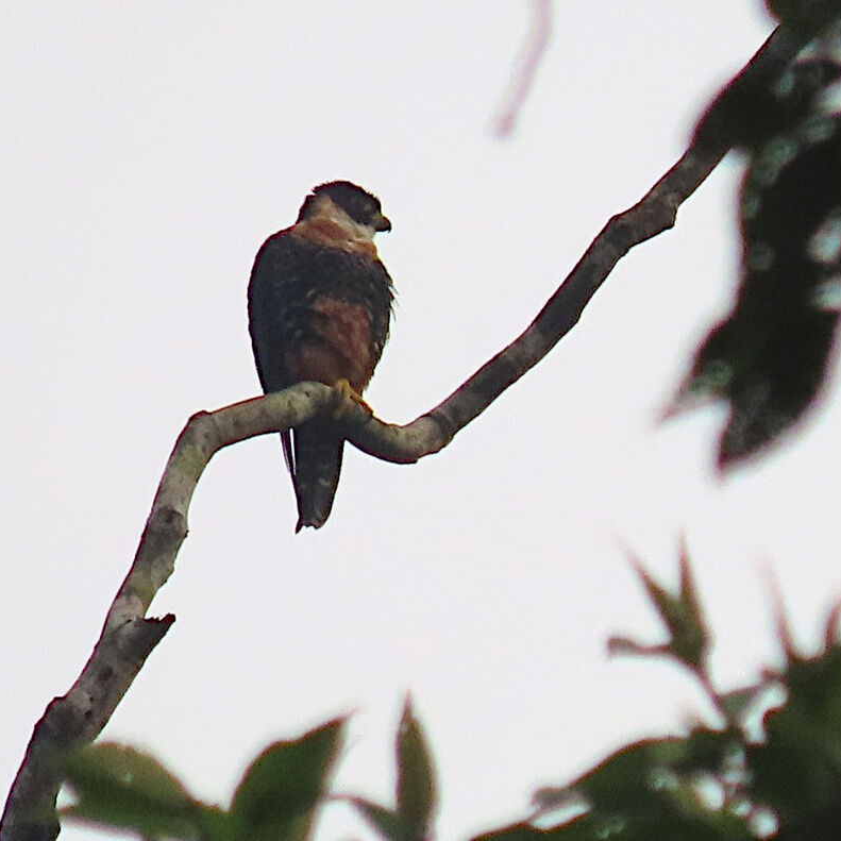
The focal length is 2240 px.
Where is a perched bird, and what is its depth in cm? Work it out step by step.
Pixel: (320, 321)
Edges: (300, 527), (333, 181)
Apparent size = √((333 − 300)² + (527 − 181)²) = 348 px
Actual size ≈ 28.0 cm
Depth = focal length × actual size / apparent size = 2240 × 28.0 / 348 = 180.2 cm
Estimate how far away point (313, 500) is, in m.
1.754
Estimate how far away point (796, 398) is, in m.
0.820
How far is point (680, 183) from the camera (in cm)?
122.9
